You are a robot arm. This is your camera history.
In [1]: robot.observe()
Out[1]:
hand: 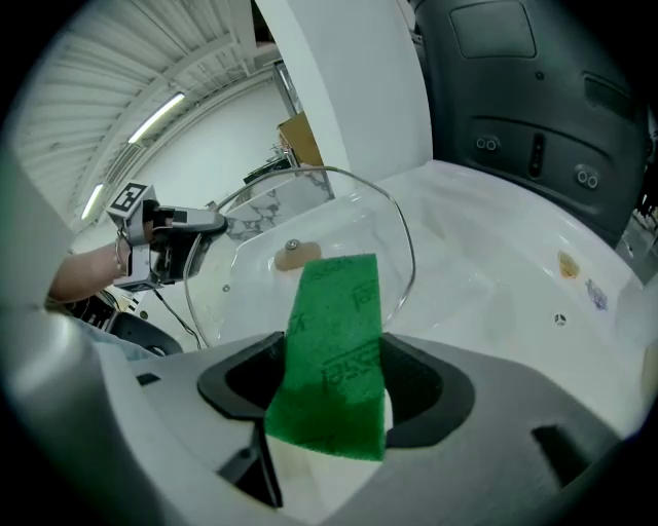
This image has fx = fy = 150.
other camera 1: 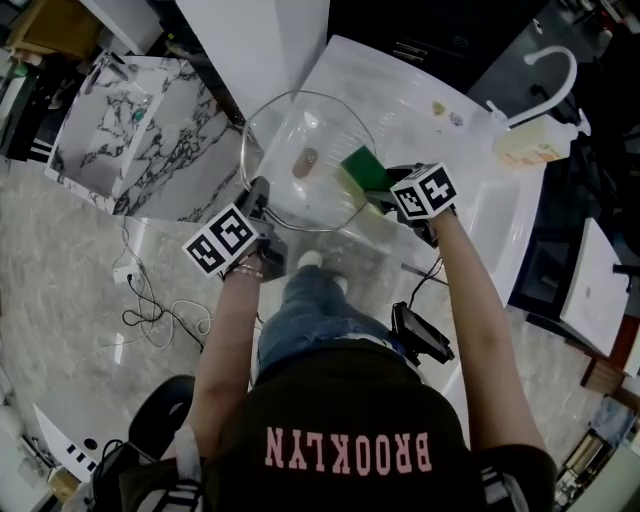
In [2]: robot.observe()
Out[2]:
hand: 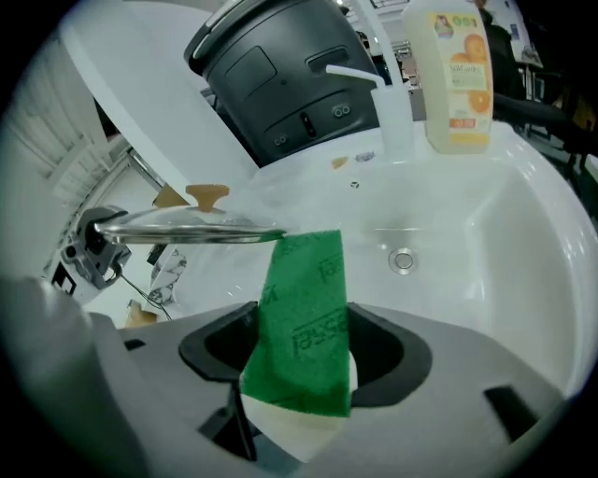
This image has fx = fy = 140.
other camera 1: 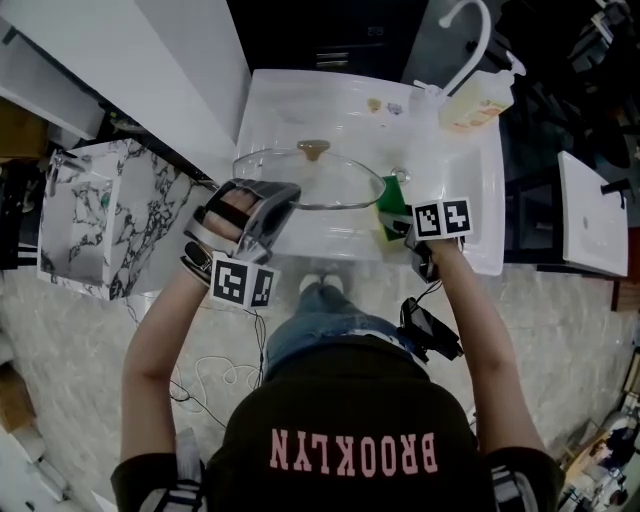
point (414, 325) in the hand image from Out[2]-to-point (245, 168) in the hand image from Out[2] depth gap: 41.7 centimeters.
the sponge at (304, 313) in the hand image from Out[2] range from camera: 9.8 centimeters.
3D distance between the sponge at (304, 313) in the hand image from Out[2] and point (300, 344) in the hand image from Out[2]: 2.5 centimeters.
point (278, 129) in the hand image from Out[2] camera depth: 42.3 centimeters.
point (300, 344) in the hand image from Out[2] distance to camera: 9.1 centimeters.
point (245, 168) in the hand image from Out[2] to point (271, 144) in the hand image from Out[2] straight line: 13.6 centimeters.
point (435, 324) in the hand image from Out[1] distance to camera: 15.4 centimeters.
